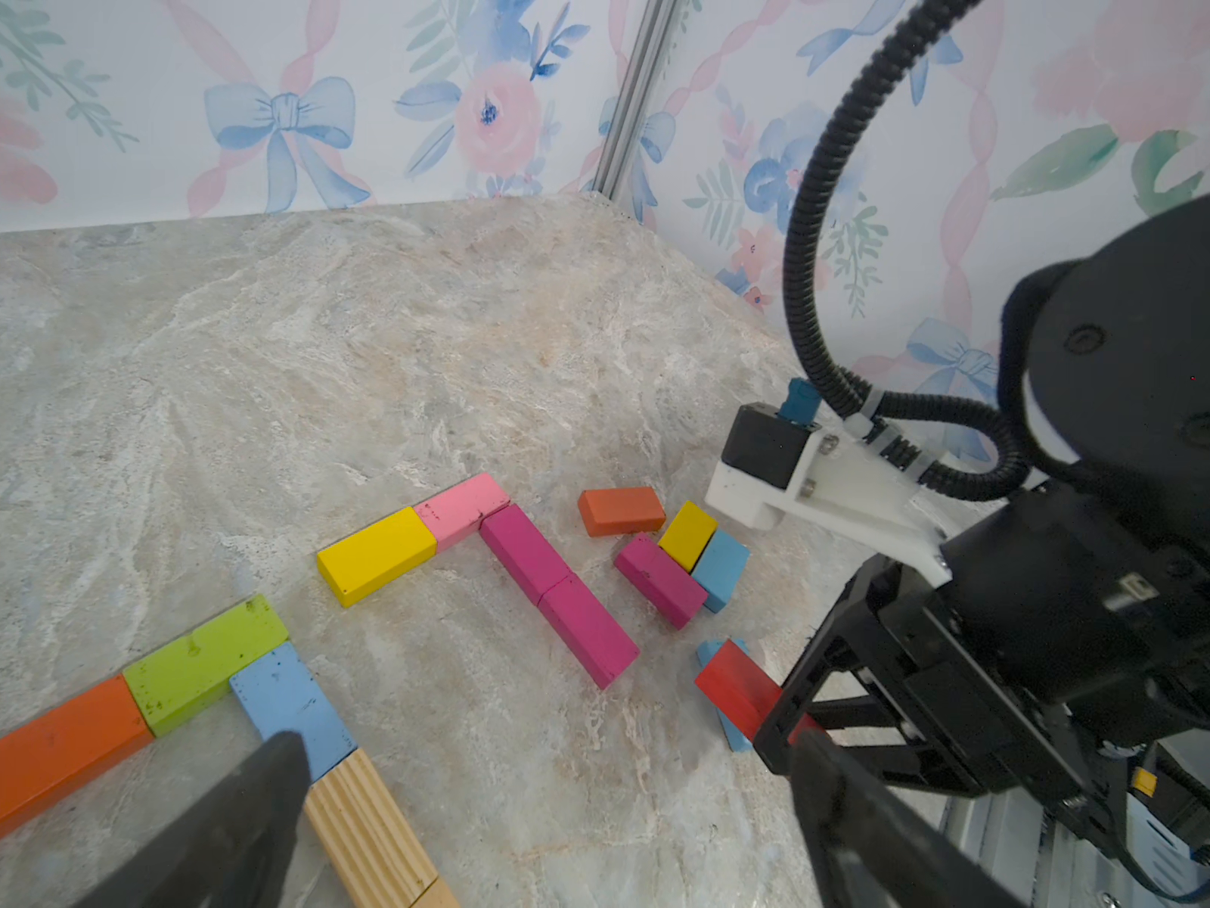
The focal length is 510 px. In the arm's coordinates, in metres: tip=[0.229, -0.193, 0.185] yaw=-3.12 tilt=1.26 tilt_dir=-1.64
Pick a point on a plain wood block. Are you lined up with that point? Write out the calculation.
Plain wood block: at (369, 834)
Where the gripper would land if it went straight down: (446, 889)
Offset right in the picture ~ -0.035 m
Offset up in the picture ~ 0.015 m
Picture right, in the arm's axes = (cos(yaw), sin(yaw)) = (cos(-3.12), sin(-3.12)) = (-1.000, -0.022)
Picture up, in the arm's axes = (-sin(yaw), cos(yaw)) = (0.022, -1.000)
Move = offset right * picture right + offset up * picture up = -0.035 * (-1.000, -0.022) + 0.015 * (0.022, -1.000) = (0.035, -0.014) m
Goal = tip + move = (0.229, -0.193) + (0.035, -0.014) = (0.264, -0.207) m
Length of the move = sqrt(0.035**2 + (-0.014)**2) = 0.038 m
Lined up (within 0.02 m)? 0.038 >= 0.02, so no
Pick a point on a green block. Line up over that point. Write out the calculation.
Green block: at (205, 666)
Where the gripper would land if it went straight down: (446, 889)
Offset right in the picture ~ -0.119 m
Offset up in the picture ~ 0.070 m
Picture right, in the arm's axes = (cos(yaw), sin(yaw)) = (cos(-3.12), sin(-3.12)) = (-1.000, -0.022)
Picture up, in the arm's axes = (-sin(yaw), cos(yaw)) = (0.022, -1.000)
Move = offset right * picture right + offset up * picture up = -0.119 * (-1.000, -0.022) + 0.070 * (0.022, -1.000) = (0.121, -0.067) m
Goal = tip + move = (0.229, -0.193) + (0.121, -0.067) = (0.350, -0.260) m
Length of the move = sqrt(0.121**2 + (-0.067)**2) = 0.138 m
Lined up before moving (within 0.02 m)? 0.138 >= 0.02, so no
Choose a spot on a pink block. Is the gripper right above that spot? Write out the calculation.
Pink block: at (461, 508)
Where the gripper would land if it went straight down: (446, 889)
Offset right in the picture ~ -0.016 m (measured parallel to the ground, though from here the point appears right of the landing spot)
Offset up in the picture ~ 0.175 m
Picture right, in the arm's axes = (cos(yaw), sin(yaw)) = (cos(-3.12), sin(-3.12)) = (-1.000, -0.022)
Picture up, in the arm's axes = (-sin(yaw), cos(yaw)) = (0.022, -1.000)
Move = offset right * picture right + offset up * picture up = -0.016 * (-1.000, -0.022) + 0.175 * (0.022, -1.000) = (0.020, -0.175) m
Goal = tip + move = (0.229, -0.193) + (0.020, -0.175) = (0.249, -0.368) m
Length of the move = sqrt(0.020**2 + (-0.175)**2) = 0.176 m
Lined up (within 0.02 m)? 0.176 >= 0.02, so no
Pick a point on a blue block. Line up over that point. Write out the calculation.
Blue block: at (290, 698)
Where the gripper would land if it went straight down: (446, 889)
Offset right in the picture ~ -0.079 m
Offset up in the picture ~ 0.060 m
Picture right, in the arm's axes = (cos(yaw), sin(yaw)) = (cos(-3.12), sin(-3.12)) = (-1.000, -0.022)
Picture up, in the arm's axes = (-sin(yaw), cos(yaw)) = (0.022, -1.000)
Move = offset right * picture right + offset up * picture up = -0.079 * (-1.000, -0.022) + 0.060 * (0.022, -1.000) = (0.080, -0.058) m
Goal = tip + move = (0.229, -0.193) + (0.080, -0.058) = (0.309, -0.251) m
Length of the move = sqrt(0.080**2 + (-0.058)**2) = 0.099 m
Lined up before moving (within 0.02 m)? 0.099 >= 0.02, so no
